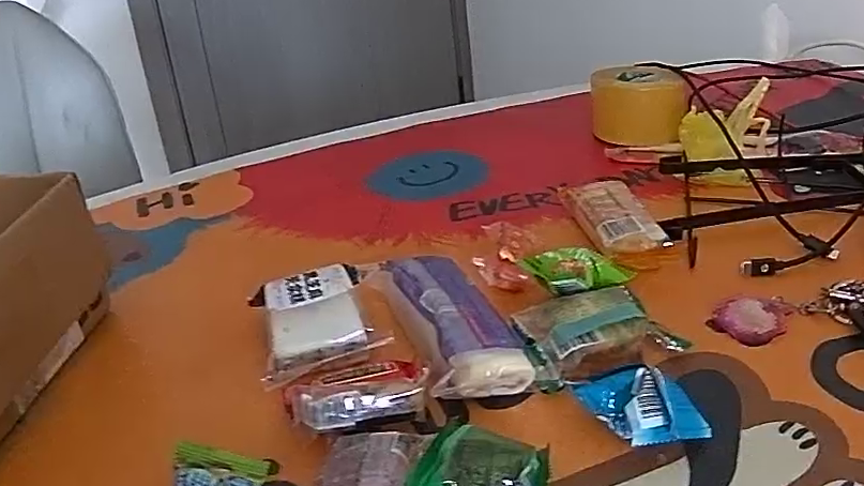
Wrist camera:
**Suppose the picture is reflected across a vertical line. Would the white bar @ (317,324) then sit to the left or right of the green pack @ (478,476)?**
Right.

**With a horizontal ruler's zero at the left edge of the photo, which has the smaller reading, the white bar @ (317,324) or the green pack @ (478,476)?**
The white bar.

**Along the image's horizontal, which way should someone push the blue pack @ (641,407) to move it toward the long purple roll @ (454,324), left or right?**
Left.

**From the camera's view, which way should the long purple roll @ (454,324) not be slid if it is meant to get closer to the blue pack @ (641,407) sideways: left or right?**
Left.

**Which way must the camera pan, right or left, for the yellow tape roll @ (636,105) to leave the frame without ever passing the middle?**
Left.

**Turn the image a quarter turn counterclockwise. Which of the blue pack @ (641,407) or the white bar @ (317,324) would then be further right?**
The blue pack.

